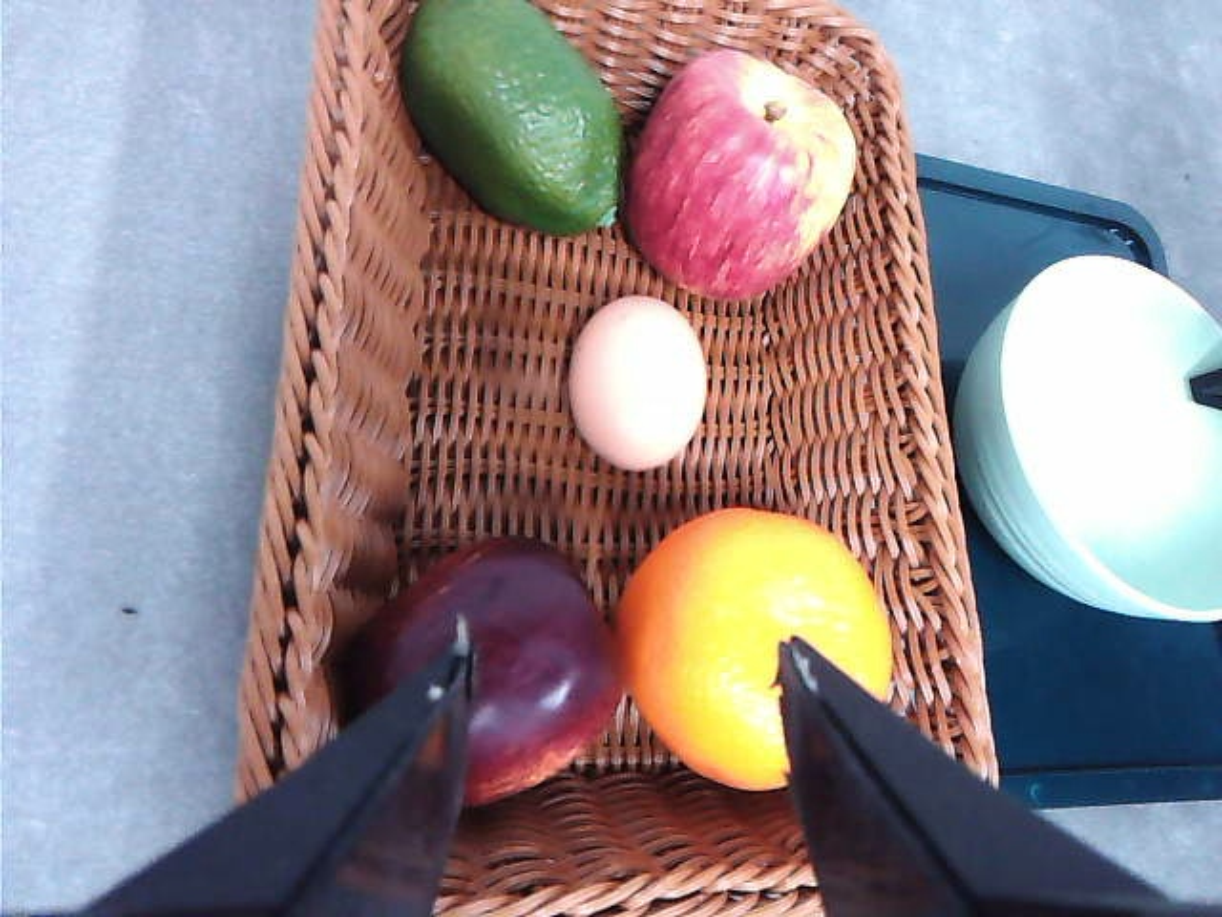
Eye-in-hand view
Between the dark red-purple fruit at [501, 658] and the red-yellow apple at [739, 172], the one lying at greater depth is the red-yellow apple.
